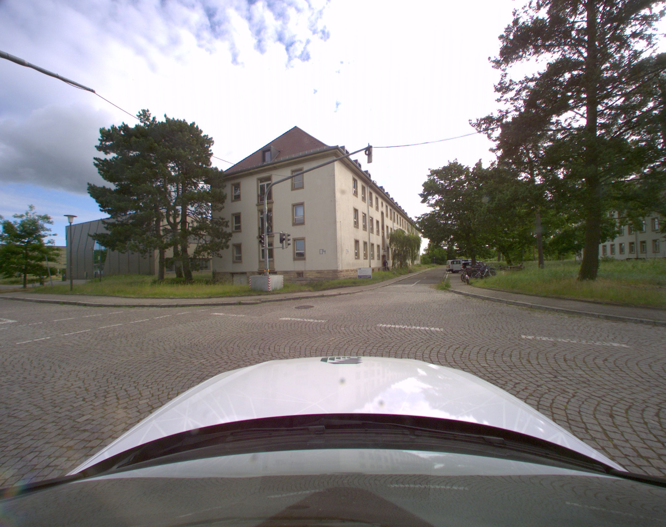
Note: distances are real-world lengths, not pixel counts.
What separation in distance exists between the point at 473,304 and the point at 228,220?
2733cm

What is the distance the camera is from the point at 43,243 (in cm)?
2466

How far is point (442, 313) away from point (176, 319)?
8.42m

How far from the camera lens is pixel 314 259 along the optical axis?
24.2 meters

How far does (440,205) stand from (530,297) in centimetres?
1770

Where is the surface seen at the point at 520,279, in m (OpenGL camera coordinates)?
(8.82, -0.83, -12.00)

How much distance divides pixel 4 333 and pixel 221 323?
5822 mm

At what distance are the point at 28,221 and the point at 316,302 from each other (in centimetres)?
3105

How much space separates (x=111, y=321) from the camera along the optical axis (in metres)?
7.82

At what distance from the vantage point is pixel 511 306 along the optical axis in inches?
345

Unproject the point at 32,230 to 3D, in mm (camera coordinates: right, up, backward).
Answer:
(-28691, 2934, -23457)

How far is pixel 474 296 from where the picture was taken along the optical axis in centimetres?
1129

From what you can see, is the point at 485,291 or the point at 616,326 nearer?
the point at 616,326

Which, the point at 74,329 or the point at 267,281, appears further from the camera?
the point at 267,281

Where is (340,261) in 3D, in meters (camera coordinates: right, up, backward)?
(0.30, 0.03, -23.69)

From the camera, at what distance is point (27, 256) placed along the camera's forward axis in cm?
2280

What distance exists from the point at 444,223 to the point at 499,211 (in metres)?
19.3

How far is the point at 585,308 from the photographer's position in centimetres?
755

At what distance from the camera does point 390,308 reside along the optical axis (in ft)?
28.0

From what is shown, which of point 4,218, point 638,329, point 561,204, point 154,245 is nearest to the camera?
point 638,329

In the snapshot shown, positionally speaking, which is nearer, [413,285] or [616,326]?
[616,326]

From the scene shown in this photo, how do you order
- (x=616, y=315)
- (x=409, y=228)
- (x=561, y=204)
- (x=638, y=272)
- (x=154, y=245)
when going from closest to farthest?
(x=616, y=315) < (x=561, y=204) < (x=638, y=272) < (x=154, y=245) < (x=409, y=228)

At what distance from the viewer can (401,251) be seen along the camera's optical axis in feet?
135
